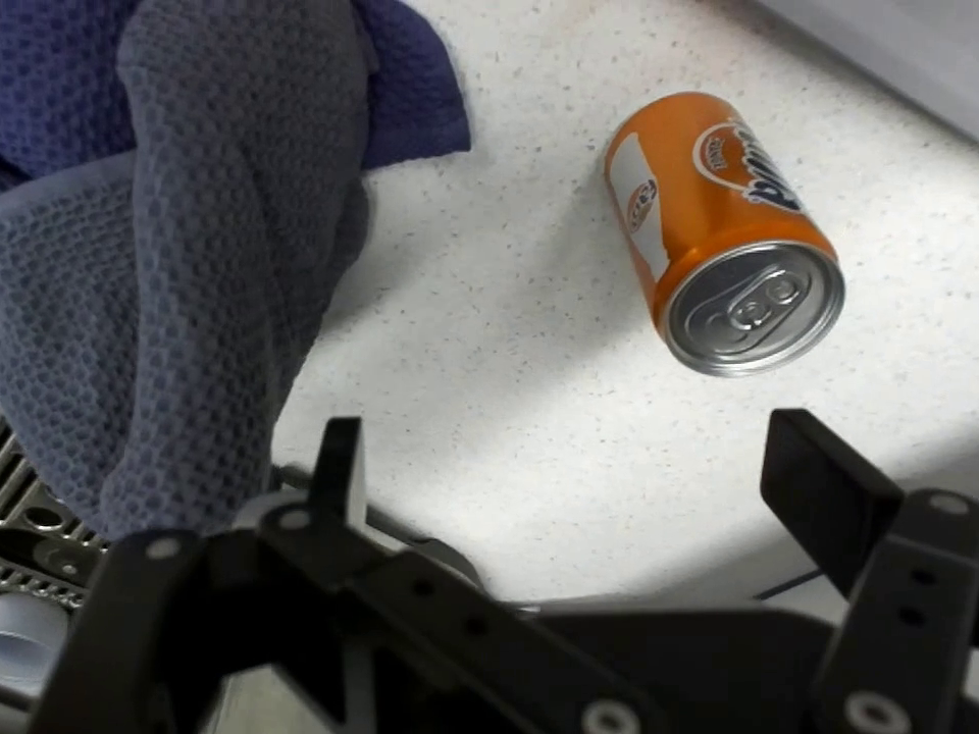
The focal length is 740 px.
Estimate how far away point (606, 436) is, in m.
0.423
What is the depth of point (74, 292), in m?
0.242
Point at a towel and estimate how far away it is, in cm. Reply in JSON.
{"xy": [7, 105], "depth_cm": 21.6}
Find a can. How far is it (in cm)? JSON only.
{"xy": [732, 253], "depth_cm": 21.7}
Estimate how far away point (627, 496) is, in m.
0.459
